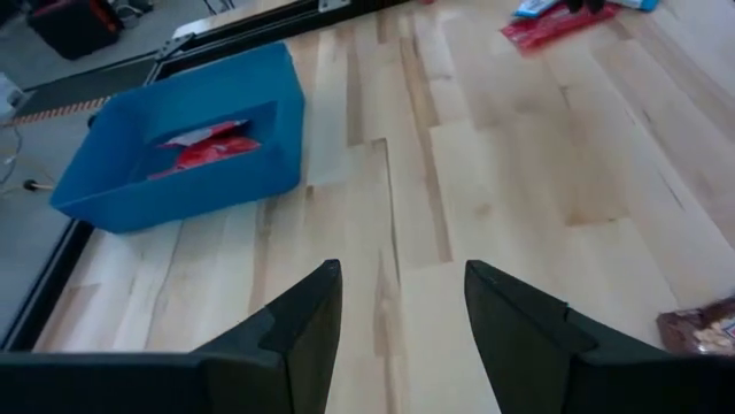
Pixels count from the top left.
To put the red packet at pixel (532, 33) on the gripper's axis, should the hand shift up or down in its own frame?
up

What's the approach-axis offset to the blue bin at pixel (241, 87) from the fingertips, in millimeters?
399

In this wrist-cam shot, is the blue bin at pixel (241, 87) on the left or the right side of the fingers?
left

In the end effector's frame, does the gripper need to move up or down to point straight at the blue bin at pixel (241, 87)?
up

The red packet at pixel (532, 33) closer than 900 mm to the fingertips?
yes

